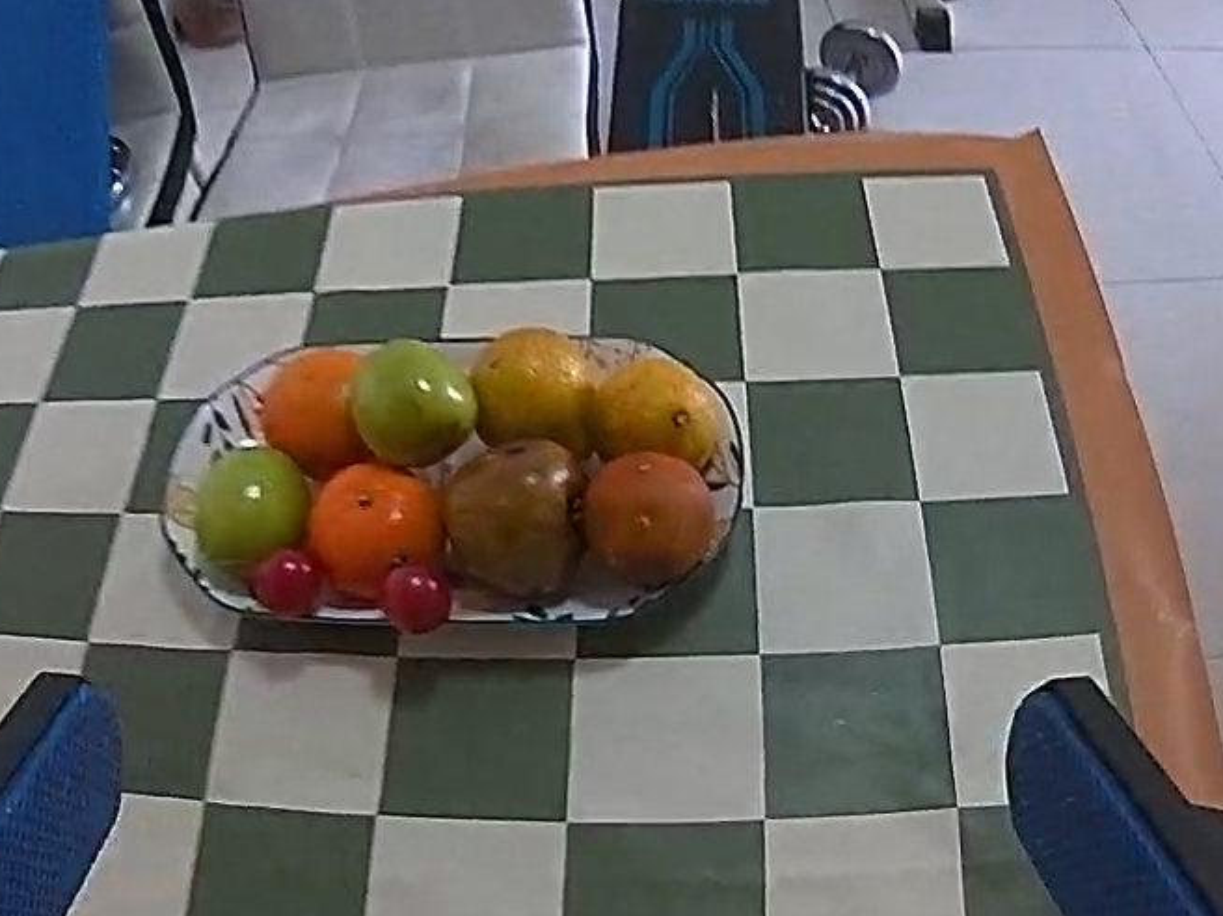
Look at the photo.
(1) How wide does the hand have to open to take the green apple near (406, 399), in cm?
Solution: 5.4
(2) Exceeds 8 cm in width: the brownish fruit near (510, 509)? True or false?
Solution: False
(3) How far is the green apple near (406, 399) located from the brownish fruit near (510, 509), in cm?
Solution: 6.7
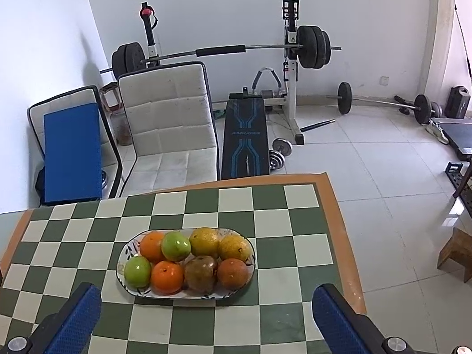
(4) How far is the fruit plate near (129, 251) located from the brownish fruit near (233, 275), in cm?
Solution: 24.0
